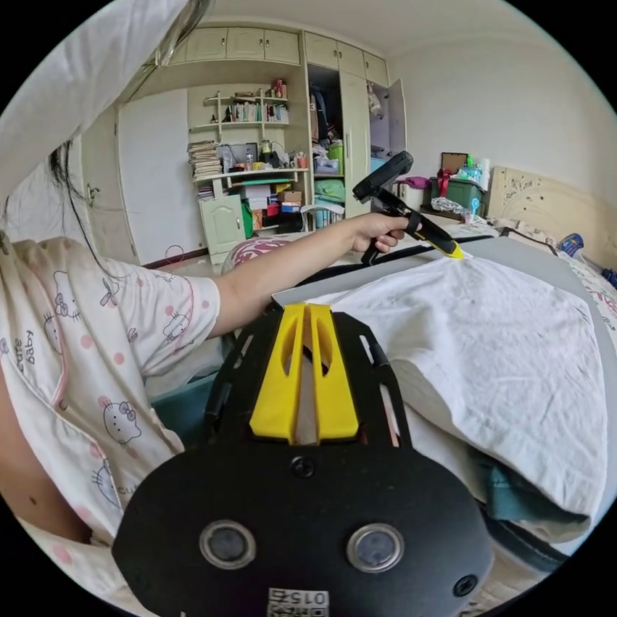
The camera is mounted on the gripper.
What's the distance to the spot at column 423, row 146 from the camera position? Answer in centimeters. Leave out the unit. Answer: 226.3
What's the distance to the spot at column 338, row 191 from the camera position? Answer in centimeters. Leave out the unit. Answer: 275.3
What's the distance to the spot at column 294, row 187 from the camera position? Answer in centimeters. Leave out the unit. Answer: 270.8
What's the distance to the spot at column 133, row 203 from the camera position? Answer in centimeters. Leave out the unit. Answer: 202.4
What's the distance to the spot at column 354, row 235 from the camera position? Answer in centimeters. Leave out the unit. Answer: 34.9
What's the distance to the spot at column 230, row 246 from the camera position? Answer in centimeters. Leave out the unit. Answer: 246.1
